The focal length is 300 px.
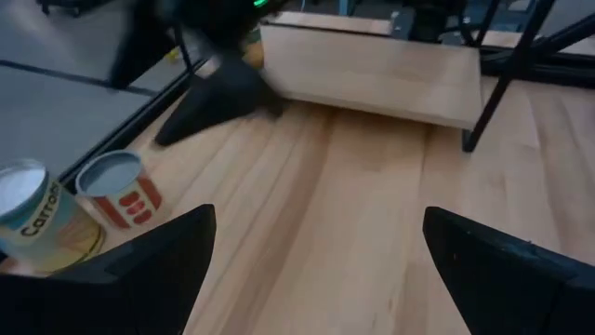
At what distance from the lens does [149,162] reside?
39.8 cm

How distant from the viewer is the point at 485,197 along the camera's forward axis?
0.334 metres

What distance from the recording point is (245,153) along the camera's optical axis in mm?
400

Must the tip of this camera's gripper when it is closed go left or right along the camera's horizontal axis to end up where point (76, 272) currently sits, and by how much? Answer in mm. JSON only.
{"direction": "left", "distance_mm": 54}

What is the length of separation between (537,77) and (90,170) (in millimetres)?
641

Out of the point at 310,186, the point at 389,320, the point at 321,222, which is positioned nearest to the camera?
the point at 389,320

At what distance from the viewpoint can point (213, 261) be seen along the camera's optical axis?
29.8 cm

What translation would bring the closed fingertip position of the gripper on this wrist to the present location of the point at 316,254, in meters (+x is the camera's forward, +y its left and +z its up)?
(0.188, -0.007, -0.063)

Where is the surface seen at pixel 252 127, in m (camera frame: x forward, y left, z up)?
(0.436, 0.068, 0.064)

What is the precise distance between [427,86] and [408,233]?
0.213 meters

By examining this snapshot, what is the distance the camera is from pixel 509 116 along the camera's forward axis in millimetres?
425

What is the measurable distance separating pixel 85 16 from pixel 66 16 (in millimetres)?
208

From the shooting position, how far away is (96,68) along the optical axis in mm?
2412

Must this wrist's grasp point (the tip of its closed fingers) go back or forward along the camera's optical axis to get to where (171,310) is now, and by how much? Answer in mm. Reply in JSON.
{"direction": "back", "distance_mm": 34}

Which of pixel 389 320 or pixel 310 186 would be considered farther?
pixel 310 186

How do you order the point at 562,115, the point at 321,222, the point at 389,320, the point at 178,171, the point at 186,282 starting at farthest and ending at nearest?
the point at 562,115 > the point at 178,171 > the point at 321,222 > the point at 389,320 > the point at 186,282

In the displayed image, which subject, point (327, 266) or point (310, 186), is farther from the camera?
point (310, 186)

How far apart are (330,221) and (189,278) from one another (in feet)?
0.814

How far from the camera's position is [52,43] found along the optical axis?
108.69 inches

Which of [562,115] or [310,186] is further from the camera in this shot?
[562,115]

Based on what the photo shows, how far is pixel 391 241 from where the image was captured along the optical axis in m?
0.304

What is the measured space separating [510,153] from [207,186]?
1.250 feet

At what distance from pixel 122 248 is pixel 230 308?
22.4cm

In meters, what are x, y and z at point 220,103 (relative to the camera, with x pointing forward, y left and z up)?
(0.221, 0.058, 0.049)

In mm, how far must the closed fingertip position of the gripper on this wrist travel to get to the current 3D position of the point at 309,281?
190

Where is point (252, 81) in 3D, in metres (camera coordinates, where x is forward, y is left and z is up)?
(0.186, 0.029, 0.055)

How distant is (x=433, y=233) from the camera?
102 millimetres
